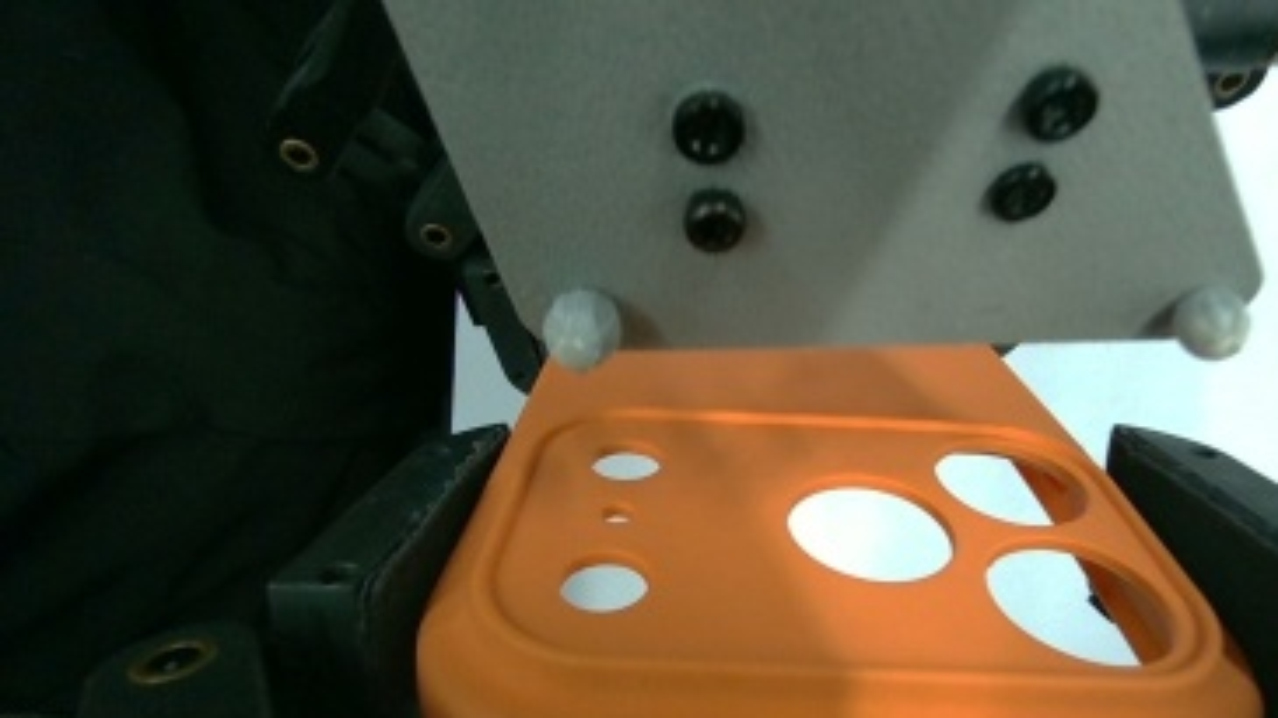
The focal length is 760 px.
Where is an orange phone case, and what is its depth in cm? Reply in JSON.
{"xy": [800, 698], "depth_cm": 5.6}
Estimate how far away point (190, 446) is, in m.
0.245
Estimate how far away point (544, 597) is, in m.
0.063
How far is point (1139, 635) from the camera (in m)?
0.071
